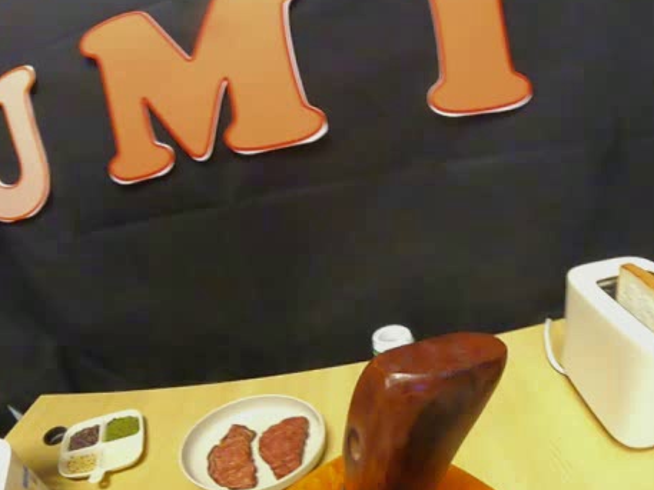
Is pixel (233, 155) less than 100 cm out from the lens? Yep.
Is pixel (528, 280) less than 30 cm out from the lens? Nope.
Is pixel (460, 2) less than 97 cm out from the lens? Yep.
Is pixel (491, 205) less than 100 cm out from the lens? Yep.
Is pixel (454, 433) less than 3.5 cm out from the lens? Nope.
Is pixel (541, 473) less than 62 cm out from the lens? Yep.
